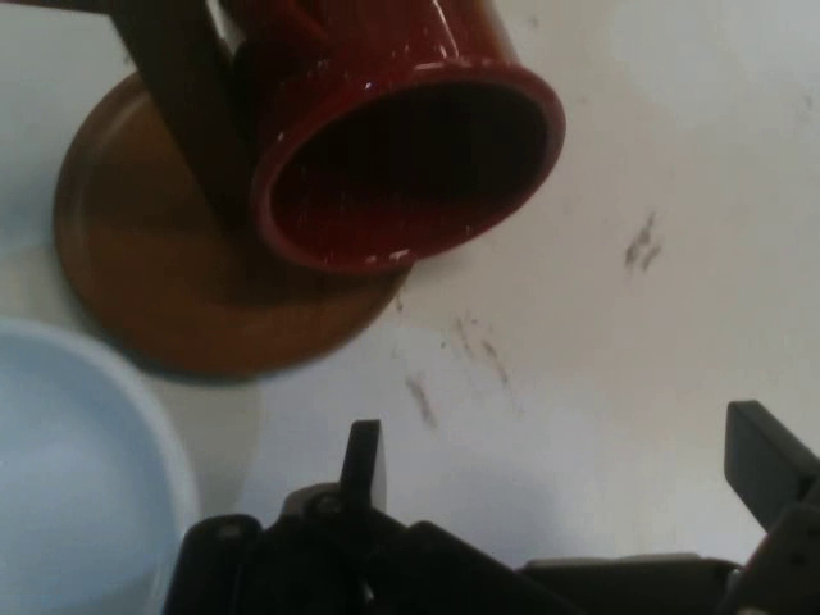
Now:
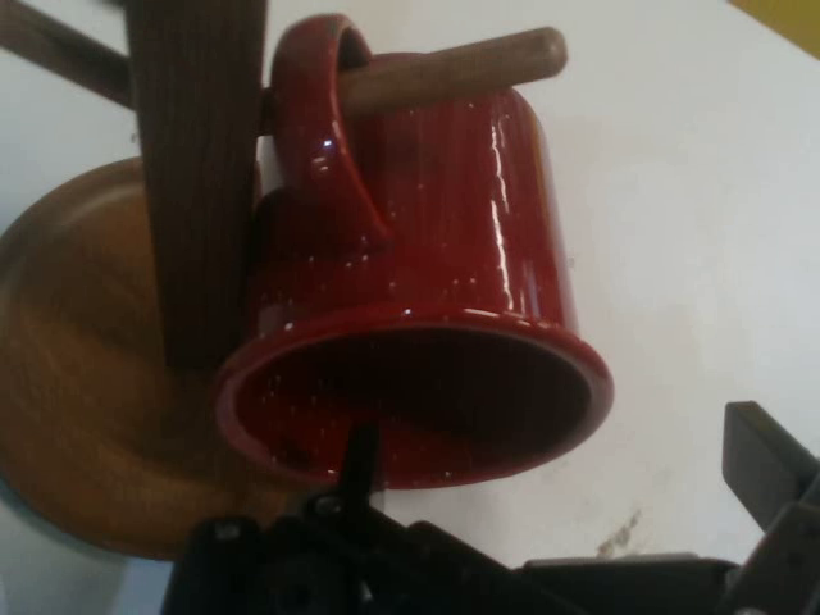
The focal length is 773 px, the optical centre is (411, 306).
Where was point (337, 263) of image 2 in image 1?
[301, 76]
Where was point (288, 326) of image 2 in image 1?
[280, 136]
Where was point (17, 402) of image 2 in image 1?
[126, 296]
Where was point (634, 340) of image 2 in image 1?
[614, 68]
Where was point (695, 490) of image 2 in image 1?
[701, 176]
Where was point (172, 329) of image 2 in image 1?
[214, 195]
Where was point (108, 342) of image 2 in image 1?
[173, 229]
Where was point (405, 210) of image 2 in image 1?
[338, 13]
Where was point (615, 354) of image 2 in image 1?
[599, 87]
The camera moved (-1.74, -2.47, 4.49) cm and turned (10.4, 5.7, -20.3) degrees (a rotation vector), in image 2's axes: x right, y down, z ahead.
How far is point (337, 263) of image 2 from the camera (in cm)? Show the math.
In image 1: (301, 76)
Lens distortion: small
Corrected for the turn = (301, 76) rotated by (-10.4, -5.7, 20.3) degrees = (290, 181)
Shift in y = 181 − 263 = -82 px
Pixels from centre = 181 − 306 = -125 px
Depth = (focal length × move down − pixels from centre × move ahead) ÷ shift = (773 × (-2.47) − (-125) × 4.49) ÷ (-82) = (-1909.31 − (-561.25)) ÷ (-82) = -1348.06 ÷ (-82) = 16.4 cm
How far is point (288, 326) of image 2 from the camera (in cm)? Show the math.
In image 1: (280, 136)
Lens distortion: small
Corrected for the turn = (280, 136) rotated by (-10.4, -5.7, 20.3) degrees = (248, 227)
Shift in y = 227 − 326 = -99 px
Pixels from centre = 227 − 306 = -79 px
Depth = (focal length × move down − pixels from centre × move ahead) ÷ shift = (773 × (-2.47) − (-79) × 4.49) ÷ (-99) = (-1909.31 − (-354.71)) ÷ (-99) = -1554.6 ÷ (-99) = 15.7 cm
